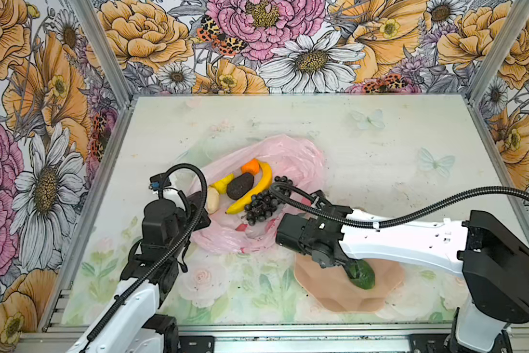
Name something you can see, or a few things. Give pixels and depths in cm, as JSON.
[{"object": "yellow fake lemon", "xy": [221, 185], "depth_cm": 95.7}, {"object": "dark brown fake fruit", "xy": [237, 186], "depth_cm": 95.6}]
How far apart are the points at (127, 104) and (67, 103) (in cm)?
31.0
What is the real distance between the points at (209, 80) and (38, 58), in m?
0.501
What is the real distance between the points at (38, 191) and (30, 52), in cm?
31.3
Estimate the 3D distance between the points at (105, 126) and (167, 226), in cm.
63.7
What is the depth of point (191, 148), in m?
1.108
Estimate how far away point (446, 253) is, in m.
0.470
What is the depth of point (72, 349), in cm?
46.3
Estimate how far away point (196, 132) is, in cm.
115.5
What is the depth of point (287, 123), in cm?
117.4
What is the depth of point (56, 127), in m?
0.906
